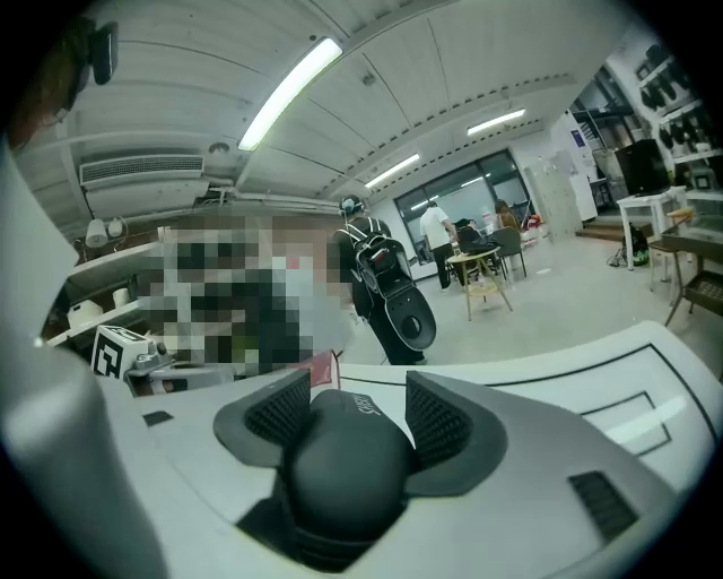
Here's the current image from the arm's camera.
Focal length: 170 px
(1) i need the depth for the spot at (x=478, y=307)
Report lengths in meters.
Solution: 2.0
(2) i need the depth for the spot at (x=298, y=176)
Report lengths in meters.
Solution: 2.7
(3) i need the depth for the spot at (x=427, y=169)
Report lengths in meters.
Solution: 4.0
(4) i need the depth for the spot at (x=469, y=251)
Report lengths in meters.
Solution: 1.6
(5) i need the depth for the spot at (x=447, y=146)
Report lengths in meters.
Solution: 3.1
(6) i need the depth for the spot at (x=234, y=174)
Report lengths in meters.
Solution: 1.8
